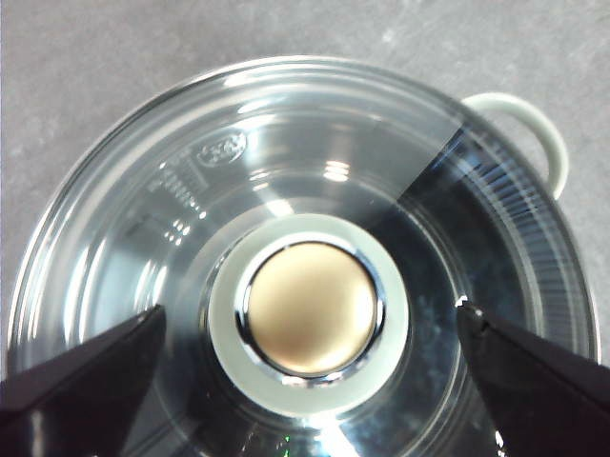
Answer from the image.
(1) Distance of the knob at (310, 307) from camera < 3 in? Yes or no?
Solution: no
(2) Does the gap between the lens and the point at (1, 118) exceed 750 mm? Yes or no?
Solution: no
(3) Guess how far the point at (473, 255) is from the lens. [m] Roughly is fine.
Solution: Maybe 0.23 m.
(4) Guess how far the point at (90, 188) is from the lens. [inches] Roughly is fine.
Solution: Approximately 8 in.
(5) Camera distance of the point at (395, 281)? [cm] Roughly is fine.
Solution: About 15 cm.
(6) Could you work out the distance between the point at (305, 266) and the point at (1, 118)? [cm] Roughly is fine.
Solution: Just about 34 cm.
